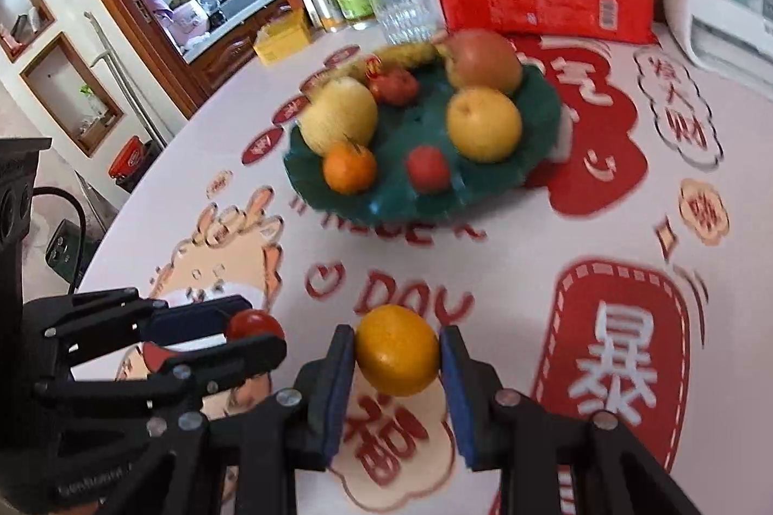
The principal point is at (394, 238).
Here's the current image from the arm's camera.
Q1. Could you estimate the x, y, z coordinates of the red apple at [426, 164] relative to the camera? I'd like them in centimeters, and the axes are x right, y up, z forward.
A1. (2.0, 5.4, 21.0)

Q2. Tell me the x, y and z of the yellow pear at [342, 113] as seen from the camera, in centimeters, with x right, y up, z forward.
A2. (-4.2, 10.4, 23.9)

